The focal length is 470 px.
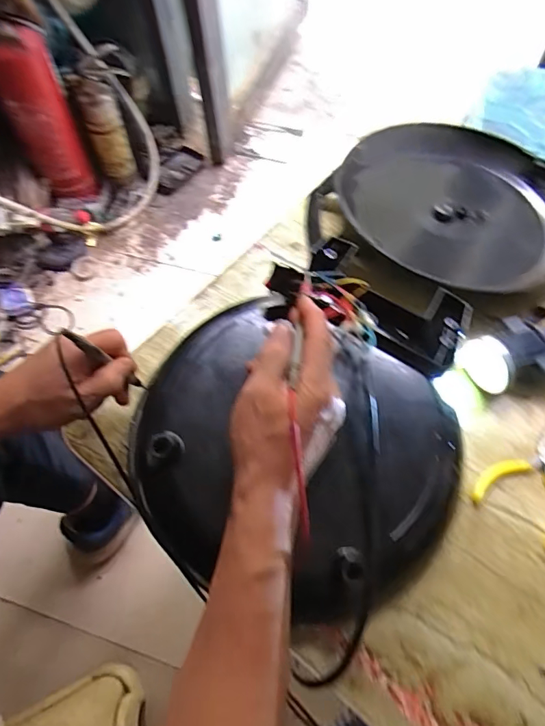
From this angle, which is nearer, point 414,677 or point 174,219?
point 414,677

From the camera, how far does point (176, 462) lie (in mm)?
402

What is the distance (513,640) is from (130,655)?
0.663m

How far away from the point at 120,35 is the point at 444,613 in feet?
5.094

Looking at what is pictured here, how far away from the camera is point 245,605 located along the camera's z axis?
301 millimetres

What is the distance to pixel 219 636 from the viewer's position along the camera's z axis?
296mm

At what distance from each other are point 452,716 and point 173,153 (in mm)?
1496

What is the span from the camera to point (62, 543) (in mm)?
918

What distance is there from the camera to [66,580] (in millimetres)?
907

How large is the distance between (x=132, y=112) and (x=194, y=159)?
240 mm

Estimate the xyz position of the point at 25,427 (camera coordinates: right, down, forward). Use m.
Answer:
(-0.213, 0.055, 0.409)

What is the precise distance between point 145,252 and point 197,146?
0.494 metres

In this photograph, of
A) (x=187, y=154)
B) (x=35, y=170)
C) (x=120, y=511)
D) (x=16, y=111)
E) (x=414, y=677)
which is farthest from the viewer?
(x=187, y=154)

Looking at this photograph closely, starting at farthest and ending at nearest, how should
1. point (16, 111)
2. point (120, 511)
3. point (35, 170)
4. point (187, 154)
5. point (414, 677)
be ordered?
point (187, 154)
point (35, 170)
point (16, 111)
point (120, 511)
point (414, 677)

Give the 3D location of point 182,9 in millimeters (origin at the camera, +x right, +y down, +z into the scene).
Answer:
(-214, -843, 1114)

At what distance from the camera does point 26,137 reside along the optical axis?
1198mm

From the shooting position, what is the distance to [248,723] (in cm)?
27.2

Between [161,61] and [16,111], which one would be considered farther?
[161,61]

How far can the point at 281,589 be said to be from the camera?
0.309 m

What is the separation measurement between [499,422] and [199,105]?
1.433m

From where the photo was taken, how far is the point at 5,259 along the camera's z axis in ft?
3.954

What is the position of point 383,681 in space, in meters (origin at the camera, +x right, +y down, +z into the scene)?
(0.089, 0.254, 0.383)

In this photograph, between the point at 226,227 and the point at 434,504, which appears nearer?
the point at 434,504
